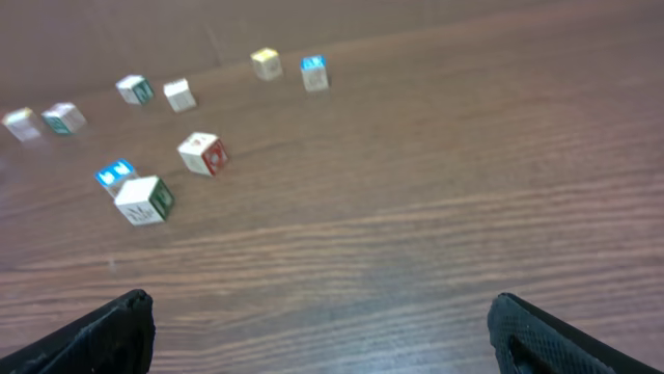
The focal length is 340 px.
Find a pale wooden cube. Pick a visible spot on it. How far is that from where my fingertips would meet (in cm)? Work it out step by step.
Where the fingertips would meet: pixel (328, 309), depth ≈ 9.5 cm
Pale wooden cube: pixel (143, 201), depth ≈ 28.3 cm
Ahead = object depth - fingertip depth = 28.3 - 9.5 = 18.8 cm
Right of the fingertips ≈ -15.6 cm
Down from the fingertips ≈ -2.2 cm
Distance = √(ahead² + right² + down²) = √(18.8² + (-15.6)² + (-2.2)²) = 24.5 cm
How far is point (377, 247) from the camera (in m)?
0.243
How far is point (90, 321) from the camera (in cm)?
7.1
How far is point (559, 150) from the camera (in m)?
0.281
